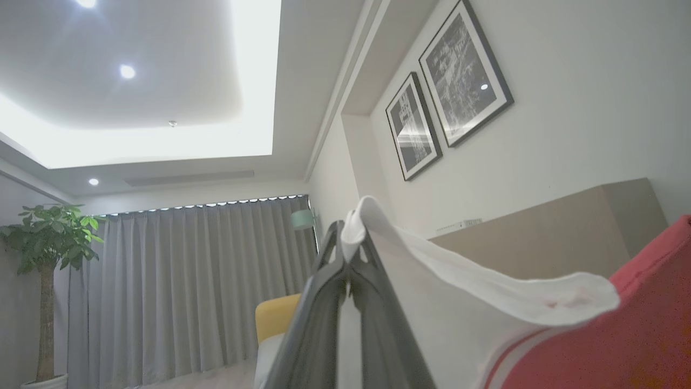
[request] How far is the surface at (217, 200) from the surface at (285, 190)? Measure in feet.
[reply] 3.2 ft.
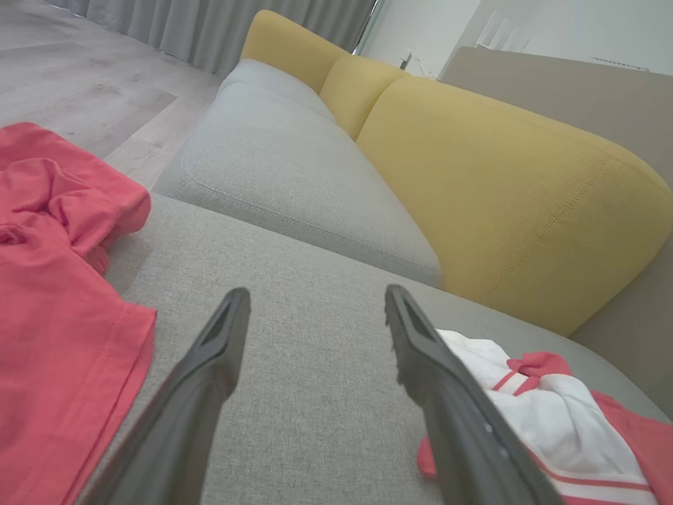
[request] How far is the surface at (38, 478) from the surface at (450, 174)? Measure in feet.
[reply] 3.0 ft.
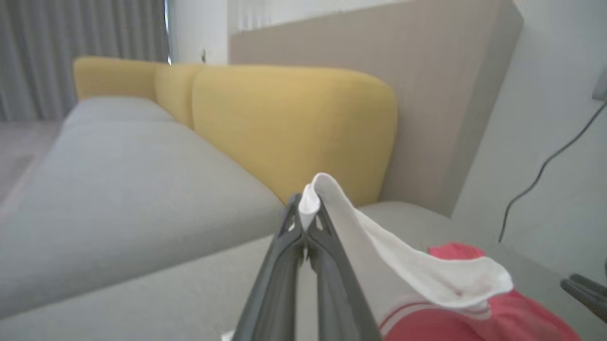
[request] How far is the surface at (128, 114) from the surface at (398, 32)? Measure in feet.
[reply] 4.9 ft.
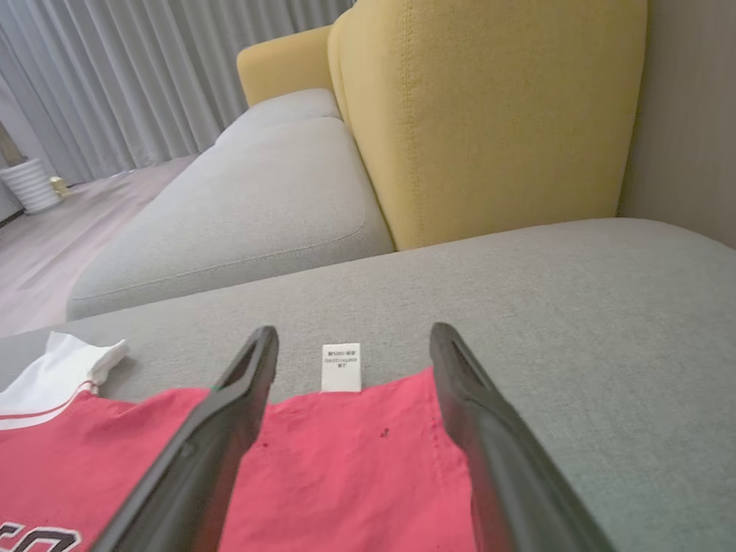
[request] How far is the surface at (600, 461) from the surface at (306, 237)? Measure in feet.
[reply] 1.6 ft.
